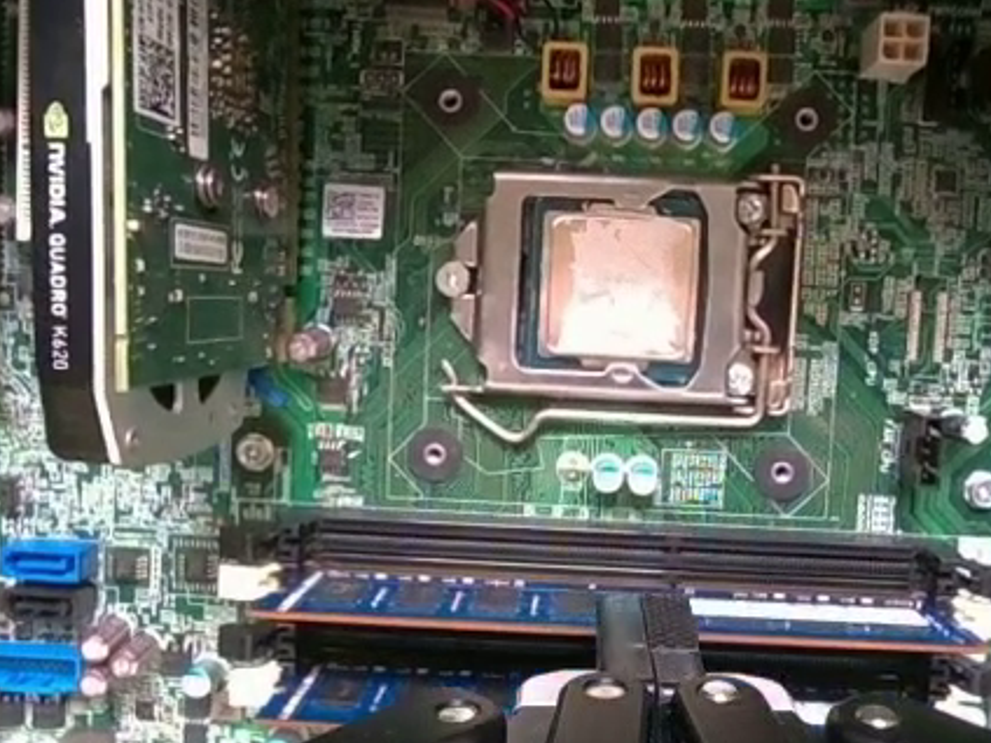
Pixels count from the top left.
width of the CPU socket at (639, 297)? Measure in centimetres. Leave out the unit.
5
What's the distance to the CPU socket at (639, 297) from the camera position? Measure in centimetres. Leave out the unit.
19
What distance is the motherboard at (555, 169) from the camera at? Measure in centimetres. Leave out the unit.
19
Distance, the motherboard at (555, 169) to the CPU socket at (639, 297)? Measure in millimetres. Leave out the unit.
32
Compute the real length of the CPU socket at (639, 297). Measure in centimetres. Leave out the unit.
7
